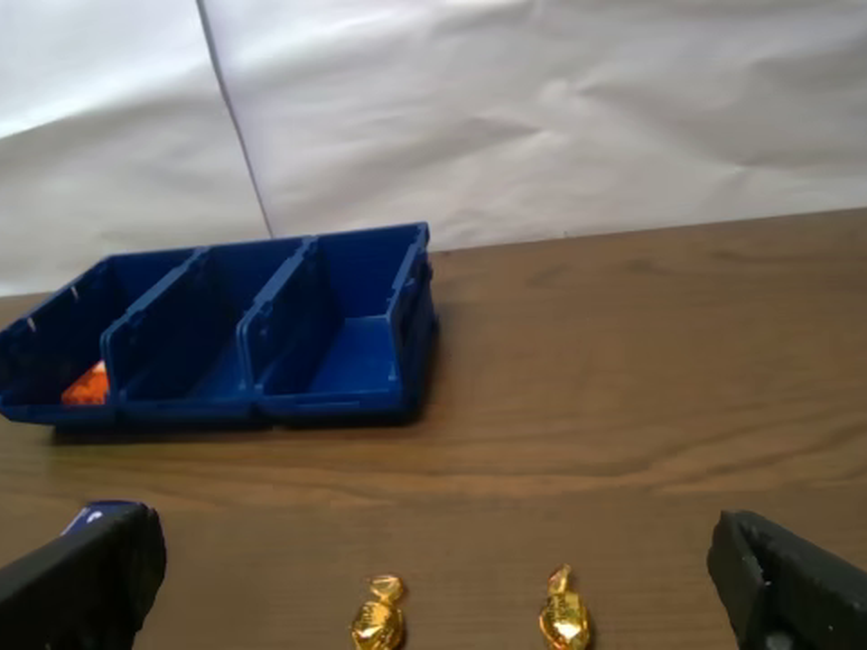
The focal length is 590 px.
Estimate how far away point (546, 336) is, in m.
0.455
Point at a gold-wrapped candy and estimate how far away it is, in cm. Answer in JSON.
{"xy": [564, 622], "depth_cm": 24.0}
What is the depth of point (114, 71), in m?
0.556
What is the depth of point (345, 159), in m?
0.571
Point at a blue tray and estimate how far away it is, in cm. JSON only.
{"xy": [271, 331], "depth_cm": 39.2}
